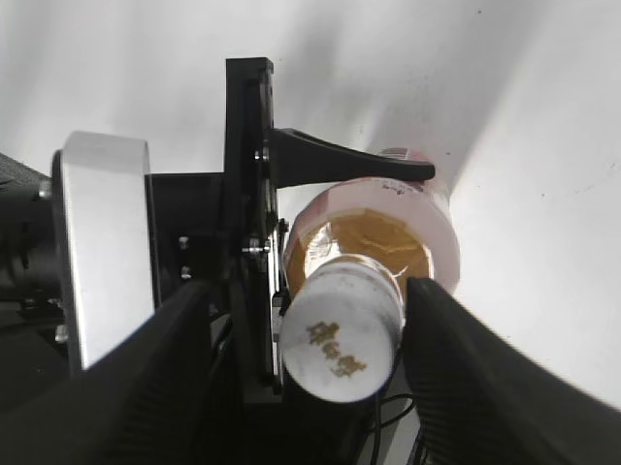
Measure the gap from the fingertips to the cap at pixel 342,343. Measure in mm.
That's about 12 mm.
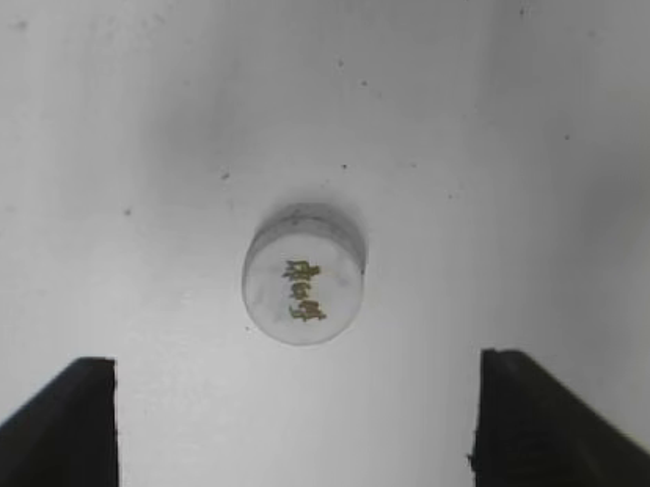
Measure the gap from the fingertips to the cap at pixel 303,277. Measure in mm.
That's about 60 mm.
